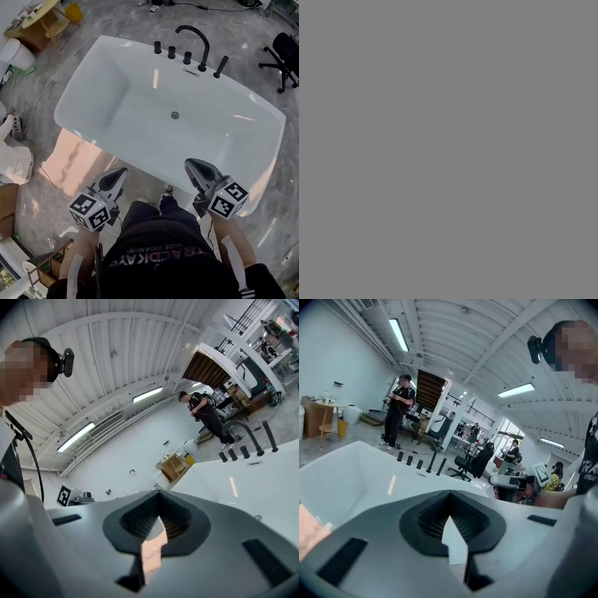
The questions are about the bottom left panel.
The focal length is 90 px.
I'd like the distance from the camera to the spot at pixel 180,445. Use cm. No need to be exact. Around 362 cm.
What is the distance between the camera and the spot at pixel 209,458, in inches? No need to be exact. 74 in.
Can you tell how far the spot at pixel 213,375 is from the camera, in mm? 2658 mm from the camera.
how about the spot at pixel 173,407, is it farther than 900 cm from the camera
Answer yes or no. no
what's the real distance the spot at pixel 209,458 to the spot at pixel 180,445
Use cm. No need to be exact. Estimated: 178 cm.
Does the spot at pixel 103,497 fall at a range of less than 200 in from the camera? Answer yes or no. yes
